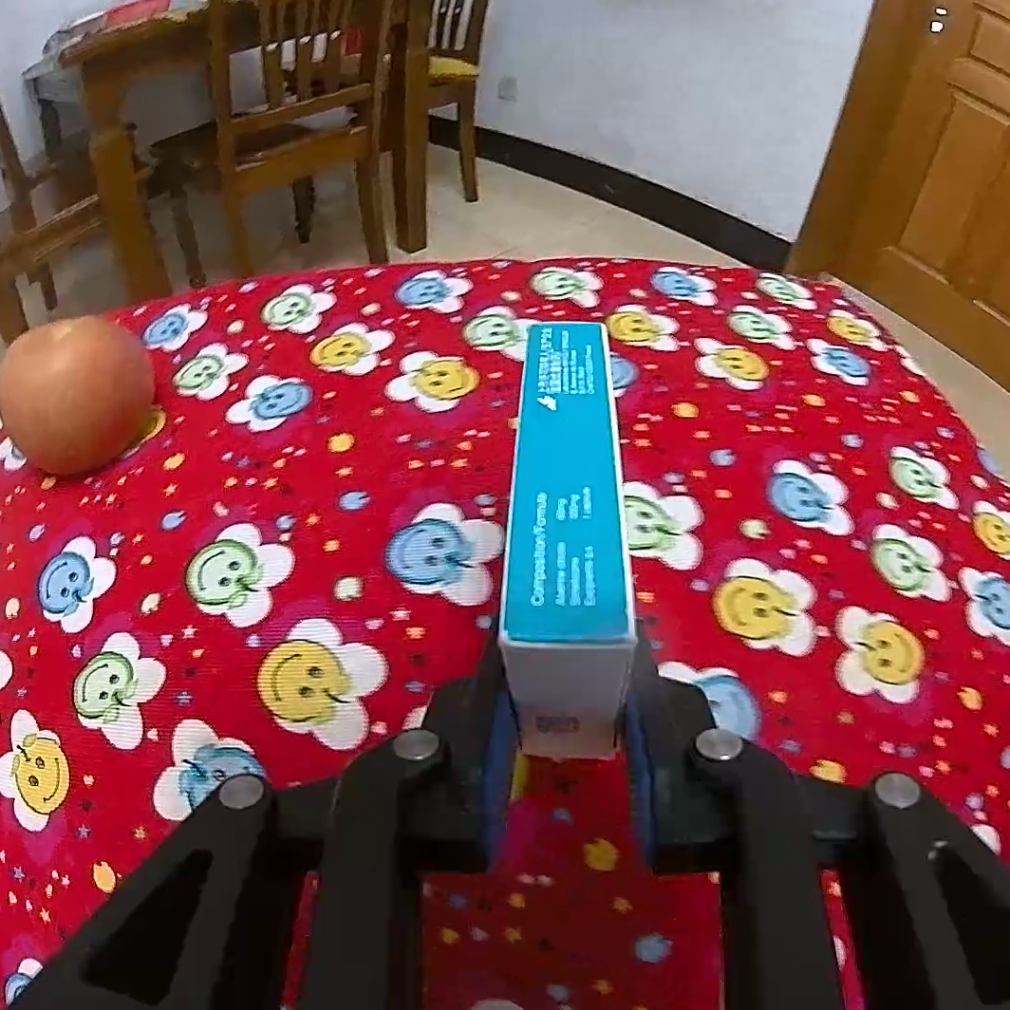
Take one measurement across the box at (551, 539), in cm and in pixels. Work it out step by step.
Physical span ≈ 1.8 cm
Edges: (507, 539), (625, 539)
Span in pixels = 625 - 507 = 118 px
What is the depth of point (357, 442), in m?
0.21
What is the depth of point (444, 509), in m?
0.20
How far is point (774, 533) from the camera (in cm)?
21.1
